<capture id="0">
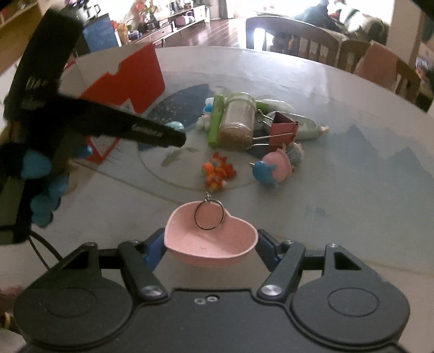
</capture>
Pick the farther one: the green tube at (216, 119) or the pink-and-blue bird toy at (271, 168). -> The green tube.
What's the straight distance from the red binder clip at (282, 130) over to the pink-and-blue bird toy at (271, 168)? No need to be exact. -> 52 mm.
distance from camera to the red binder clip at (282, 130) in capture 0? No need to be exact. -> 218 mm.
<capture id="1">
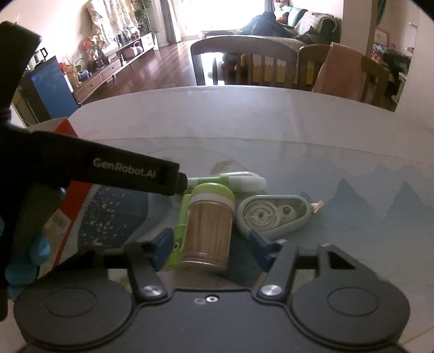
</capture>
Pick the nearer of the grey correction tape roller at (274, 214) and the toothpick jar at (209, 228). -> The toothpick jar.
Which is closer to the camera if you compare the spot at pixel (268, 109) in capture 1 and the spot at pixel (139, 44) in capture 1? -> The spot at pixel (268, 109) in capture 1.
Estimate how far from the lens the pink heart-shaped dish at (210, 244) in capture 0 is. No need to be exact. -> 133 mm.
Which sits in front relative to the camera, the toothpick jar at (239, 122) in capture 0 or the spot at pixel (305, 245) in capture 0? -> The spot at pixel (305, 245) in capture 0.
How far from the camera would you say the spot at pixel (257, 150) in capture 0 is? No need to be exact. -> 257 mm.
